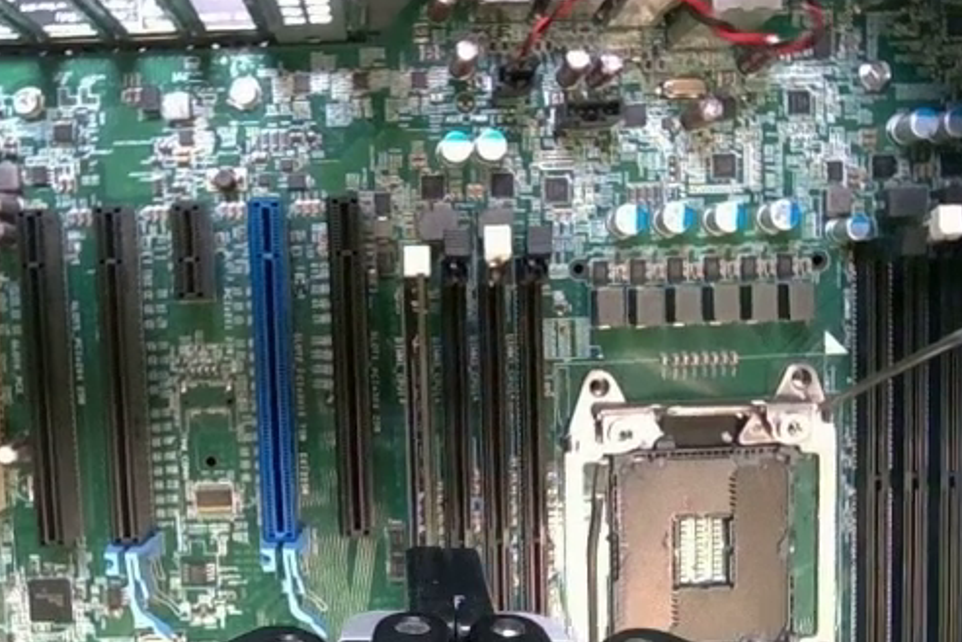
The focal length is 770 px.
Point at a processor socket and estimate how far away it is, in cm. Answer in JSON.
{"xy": [701, 539], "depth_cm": 21.3}
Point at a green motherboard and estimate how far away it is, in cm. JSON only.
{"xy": [209, 406], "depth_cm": 21.2}
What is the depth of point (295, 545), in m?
0.20
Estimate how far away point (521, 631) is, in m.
0.11
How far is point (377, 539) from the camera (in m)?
0.21
